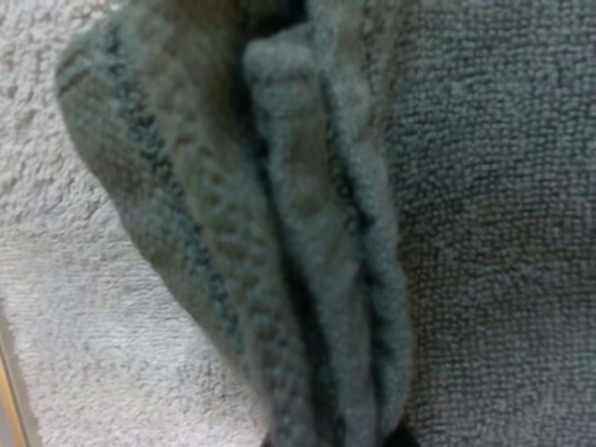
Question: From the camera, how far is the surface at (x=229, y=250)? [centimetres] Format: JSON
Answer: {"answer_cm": 9.5}

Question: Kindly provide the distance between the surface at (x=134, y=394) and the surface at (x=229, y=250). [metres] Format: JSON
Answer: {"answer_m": 0.065}

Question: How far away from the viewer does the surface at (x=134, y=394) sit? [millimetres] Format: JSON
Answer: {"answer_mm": 140}

